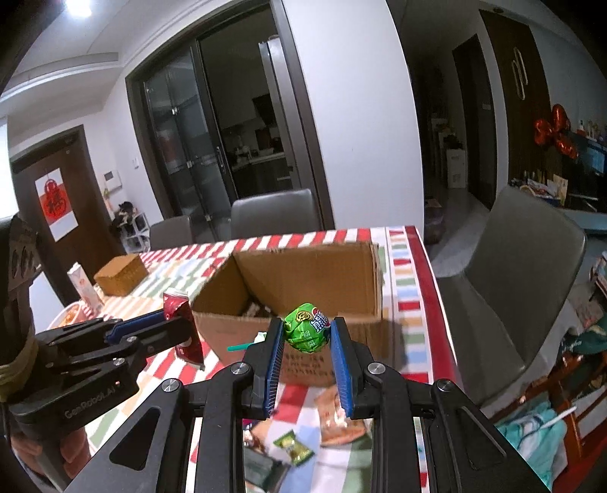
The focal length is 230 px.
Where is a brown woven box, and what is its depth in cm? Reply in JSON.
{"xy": [123, 272], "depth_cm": 65.2}
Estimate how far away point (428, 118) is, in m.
2.885
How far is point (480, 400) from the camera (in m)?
0.377
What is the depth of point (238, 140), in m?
3.592
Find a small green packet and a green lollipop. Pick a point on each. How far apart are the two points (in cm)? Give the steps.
Small green packet: at (287, 442), depth ≈ 22.2 cm
Green lollipop: at (306, 325), depth ≈ 11.5 cm
Offset in the image plane ≈ 19.0 cm
Depth offset = 22.2 - 11.5 = 10.7 cm
Distance = √(offset in the image plane² + depth offset²) = √(19.0² + 10.7²) = 21.8 cm
